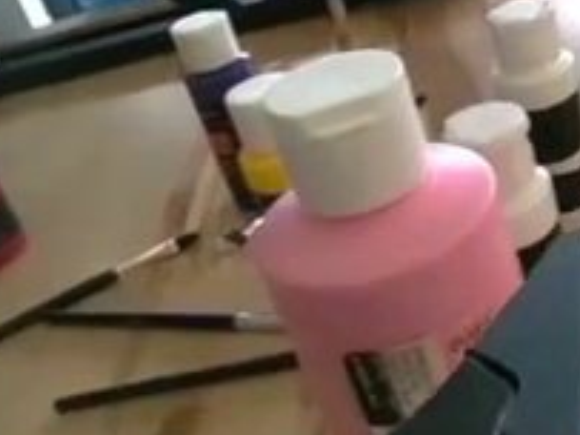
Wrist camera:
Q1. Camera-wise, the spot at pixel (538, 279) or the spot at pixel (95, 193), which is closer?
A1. spot at pixel (538, 279)

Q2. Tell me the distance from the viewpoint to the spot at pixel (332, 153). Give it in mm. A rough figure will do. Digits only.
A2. 169

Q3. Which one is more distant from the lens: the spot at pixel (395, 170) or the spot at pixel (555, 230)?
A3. spot at pixel (555, 230)

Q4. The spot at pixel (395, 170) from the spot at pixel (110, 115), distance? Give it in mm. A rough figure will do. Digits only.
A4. 538

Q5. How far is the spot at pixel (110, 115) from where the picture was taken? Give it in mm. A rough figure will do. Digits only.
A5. 688

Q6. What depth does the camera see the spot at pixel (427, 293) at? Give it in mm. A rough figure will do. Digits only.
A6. 170

